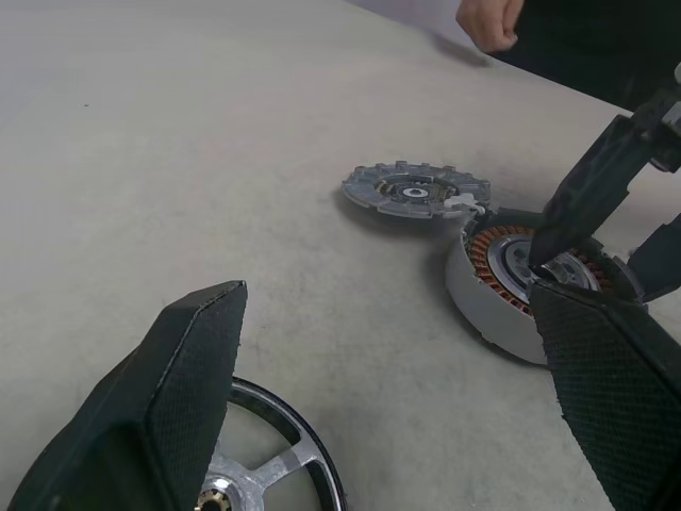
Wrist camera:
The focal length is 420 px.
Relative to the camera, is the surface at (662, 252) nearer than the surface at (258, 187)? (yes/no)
yes
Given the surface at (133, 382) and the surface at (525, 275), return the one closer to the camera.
the surface at (133, 382)
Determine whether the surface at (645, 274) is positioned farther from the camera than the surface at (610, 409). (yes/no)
yes
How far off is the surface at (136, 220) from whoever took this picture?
approximately 8.3 in
